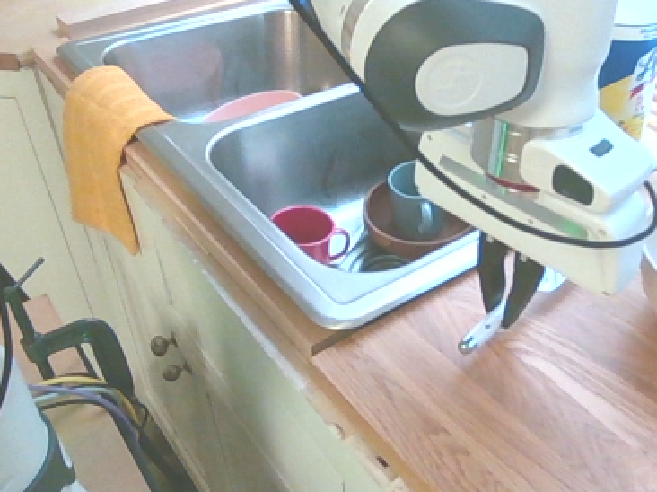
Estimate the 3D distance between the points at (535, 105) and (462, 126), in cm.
10.3
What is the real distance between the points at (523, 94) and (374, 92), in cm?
9.0
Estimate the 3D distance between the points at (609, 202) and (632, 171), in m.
0.030
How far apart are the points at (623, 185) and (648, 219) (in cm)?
5.1
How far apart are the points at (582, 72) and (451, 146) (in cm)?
13.7
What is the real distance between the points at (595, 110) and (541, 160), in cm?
5.2
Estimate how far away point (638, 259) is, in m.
0.508
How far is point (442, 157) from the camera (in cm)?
57.9
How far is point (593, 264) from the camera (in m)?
0.507
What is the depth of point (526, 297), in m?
0.607
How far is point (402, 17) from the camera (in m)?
0.391
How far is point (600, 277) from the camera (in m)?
0.507
